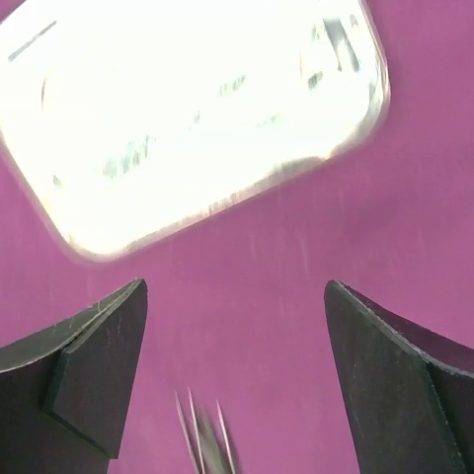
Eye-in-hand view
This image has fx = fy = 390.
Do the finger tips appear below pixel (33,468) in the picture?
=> no
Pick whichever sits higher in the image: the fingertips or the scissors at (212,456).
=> the fingertips
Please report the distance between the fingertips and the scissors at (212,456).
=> approximately 255 mm
